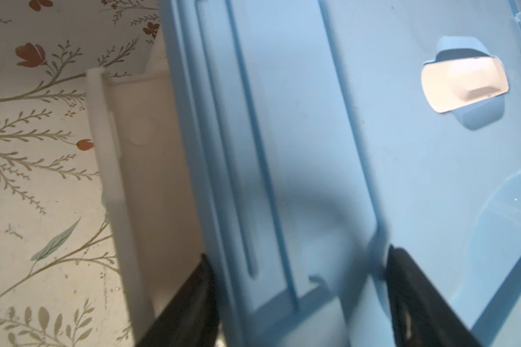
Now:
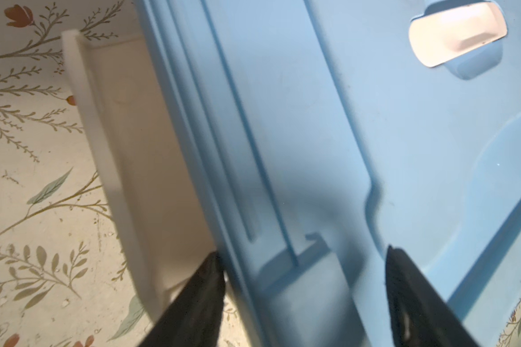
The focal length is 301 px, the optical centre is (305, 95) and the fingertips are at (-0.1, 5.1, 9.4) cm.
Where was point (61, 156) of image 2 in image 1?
[69, 205]
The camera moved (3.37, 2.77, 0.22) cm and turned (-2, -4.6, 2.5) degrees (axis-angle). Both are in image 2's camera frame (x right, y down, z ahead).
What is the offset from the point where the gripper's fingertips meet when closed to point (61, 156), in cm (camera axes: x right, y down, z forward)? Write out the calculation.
Match in image 1: (69, 205)
Lens distortion: small
Without the rotation = (69, 205) rotated by (2, 4.6, -2.5) degrees = (113, 196)
Parallax in x = 113 - 61 = 52 px
Pixels from centre = 113 - 305 = -192 px
Depth = (focal length * move right - pixels from centre * move ahead) / parallax = (301 * 3.37 - (-192) * 0.22) / 52 = (1014.37 - (-42.24)) / 52 = 1056.61 / 52 = 20.3 cm
Right of the camera: about -16.5 cm
Down from the camera: about 3.8 cm
Offset = (right, down, depth) - fingertips = (-16.5, 3.8, 20.3) - (-0.1, 5.1, 9.4) = (-16.4, -1.3, 10.9) cm
Between the fingers? no
